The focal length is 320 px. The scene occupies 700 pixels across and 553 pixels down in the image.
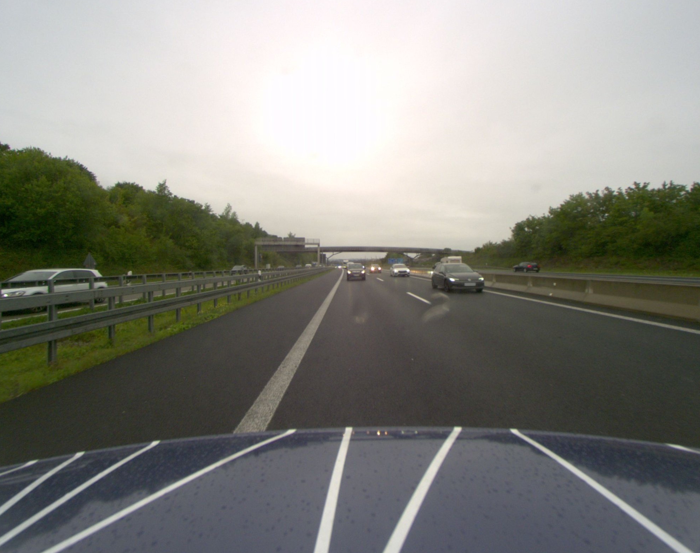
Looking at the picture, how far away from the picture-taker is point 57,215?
29.0 m

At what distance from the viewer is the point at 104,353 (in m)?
6.60

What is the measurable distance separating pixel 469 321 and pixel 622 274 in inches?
1272

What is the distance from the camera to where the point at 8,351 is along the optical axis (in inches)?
176

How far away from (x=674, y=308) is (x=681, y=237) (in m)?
34.1

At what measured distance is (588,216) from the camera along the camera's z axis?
47.0 m

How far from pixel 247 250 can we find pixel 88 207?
1731 inches

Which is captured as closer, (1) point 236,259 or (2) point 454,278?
(2) point 454,278

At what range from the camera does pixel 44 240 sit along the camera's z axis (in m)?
30.4

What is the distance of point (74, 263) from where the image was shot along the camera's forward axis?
3120 cm

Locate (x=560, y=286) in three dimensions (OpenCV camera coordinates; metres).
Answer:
(7.87, 0.37, 12.09)

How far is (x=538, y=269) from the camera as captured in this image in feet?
132

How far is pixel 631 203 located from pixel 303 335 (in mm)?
47567

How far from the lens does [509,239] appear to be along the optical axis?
6769cm

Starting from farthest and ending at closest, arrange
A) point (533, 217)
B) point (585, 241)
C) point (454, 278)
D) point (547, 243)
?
point (533, 217), point (547, 243), point (585, 241), point (454, 278)

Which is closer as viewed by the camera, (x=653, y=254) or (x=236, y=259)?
(x=653, y=254)

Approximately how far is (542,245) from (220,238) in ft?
201

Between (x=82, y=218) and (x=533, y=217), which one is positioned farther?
(x=533, y=217)

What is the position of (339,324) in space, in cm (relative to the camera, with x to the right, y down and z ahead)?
(-31, 132, 901)

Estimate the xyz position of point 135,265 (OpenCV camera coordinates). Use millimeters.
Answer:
(-26675, -1437, 39801)

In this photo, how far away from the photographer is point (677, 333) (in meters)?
6.95

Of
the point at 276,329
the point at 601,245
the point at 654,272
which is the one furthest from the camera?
the point at 601,245

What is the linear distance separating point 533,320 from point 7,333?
13.2 metres
